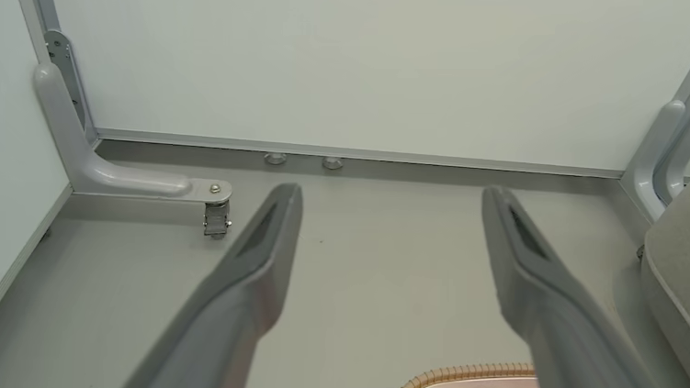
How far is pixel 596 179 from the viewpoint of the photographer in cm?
81.9

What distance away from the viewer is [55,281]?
1.819 ft

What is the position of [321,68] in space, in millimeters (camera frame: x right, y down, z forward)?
(-33, -182, 671)

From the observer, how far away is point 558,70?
2.162 ft

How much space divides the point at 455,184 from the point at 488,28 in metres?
0.28

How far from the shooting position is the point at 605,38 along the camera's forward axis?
0.62 m

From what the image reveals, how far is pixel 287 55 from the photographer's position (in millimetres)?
660

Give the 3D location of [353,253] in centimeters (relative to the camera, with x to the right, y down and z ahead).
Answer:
(1.3, 8.7, 65.4)

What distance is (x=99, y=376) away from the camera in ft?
1.56

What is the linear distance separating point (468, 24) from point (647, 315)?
489 mm

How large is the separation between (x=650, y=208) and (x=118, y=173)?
812 millimetres

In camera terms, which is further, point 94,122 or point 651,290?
point 94,122

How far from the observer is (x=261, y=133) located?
0.75m

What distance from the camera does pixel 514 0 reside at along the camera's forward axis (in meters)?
0.60

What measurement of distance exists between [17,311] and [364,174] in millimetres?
515

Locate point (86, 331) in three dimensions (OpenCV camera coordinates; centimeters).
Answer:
(-28.6, 15.4, 51.3)

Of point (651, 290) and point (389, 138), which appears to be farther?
point (389, 138)

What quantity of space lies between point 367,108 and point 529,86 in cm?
25.0

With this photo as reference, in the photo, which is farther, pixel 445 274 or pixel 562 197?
pixel 562 197

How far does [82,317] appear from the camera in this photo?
20.65 inches

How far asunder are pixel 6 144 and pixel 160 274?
8.57 inches
